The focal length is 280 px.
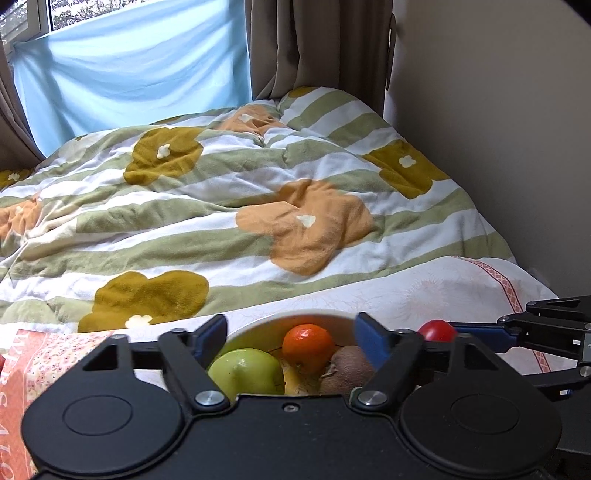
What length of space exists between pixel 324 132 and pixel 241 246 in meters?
0.542

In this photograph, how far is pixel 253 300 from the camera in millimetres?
446

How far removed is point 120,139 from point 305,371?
936mm

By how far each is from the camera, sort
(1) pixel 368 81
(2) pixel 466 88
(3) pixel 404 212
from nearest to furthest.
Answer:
(3) pixel 404 212 → (2) pixel 466 88 → (1) pixel 368 81

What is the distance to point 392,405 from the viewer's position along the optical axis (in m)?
0.059

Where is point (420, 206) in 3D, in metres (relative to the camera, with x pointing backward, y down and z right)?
(-0.602, -0.120, 0.310)

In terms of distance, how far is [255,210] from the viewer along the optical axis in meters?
0.577

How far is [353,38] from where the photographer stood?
34.05 inches

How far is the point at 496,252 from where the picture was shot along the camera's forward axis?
485 mm

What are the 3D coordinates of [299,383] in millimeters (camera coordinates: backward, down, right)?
(-195, 97, 6)

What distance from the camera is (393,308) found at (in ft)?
0.829

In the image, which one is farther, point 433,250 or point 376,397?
point 433,250

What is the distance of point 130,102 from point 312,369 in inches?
53.20

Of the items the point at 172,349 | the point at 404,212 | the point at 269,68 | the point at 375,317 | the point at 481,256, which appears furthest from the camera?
the point at 269,68

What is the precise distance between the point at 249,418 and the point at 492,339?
0.146 metres

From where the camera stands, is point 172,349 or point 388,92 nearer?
point 172,349

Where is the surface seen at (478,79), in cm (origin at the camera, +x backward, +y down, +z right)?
(-58.6, -56.4, 59.9)

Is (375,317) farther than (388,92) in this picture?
No

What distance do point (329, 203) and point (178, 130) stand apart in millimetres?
508

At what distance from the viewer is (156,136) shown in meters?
0.715

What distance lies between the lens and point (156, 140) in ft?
2.319

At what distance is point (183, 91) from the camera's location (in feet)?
3.383

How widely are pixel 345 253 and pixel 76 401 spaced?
520mm
